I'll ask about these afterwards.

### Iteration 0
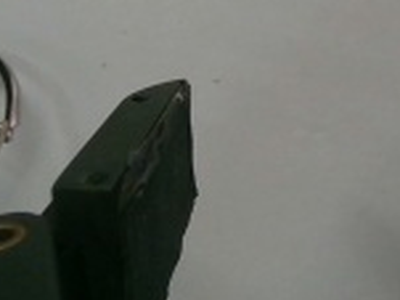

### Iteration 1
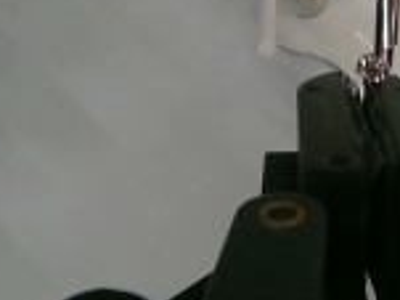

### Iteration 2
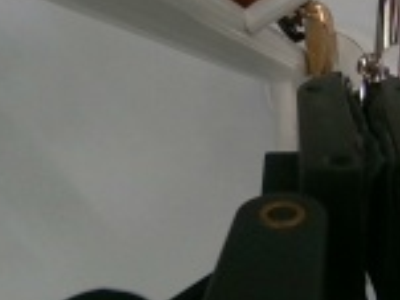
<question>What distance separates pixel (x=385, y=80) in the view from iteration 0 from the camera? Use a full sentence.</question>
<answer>Pixel (x=385, y=80) in the view from iteration 0 is at a depth of 0.156 meters.</answer>
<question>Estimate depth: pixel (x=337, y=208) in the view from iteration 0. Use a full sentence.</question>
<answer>From the lens, pixel (x=337, y=208) in the view from iteration 0 is about 0.144 meters away.</answer>
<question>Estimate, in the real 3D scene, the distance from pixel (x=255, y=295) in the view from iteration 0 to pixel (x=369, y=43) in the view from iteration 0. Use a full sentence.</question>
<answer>The distance separating pixel (x=255, y=295) in the view from iteration 0 and pixel (x=369, y=43) in the view from iteration 0 is roughly 0.078 meters.</answer>
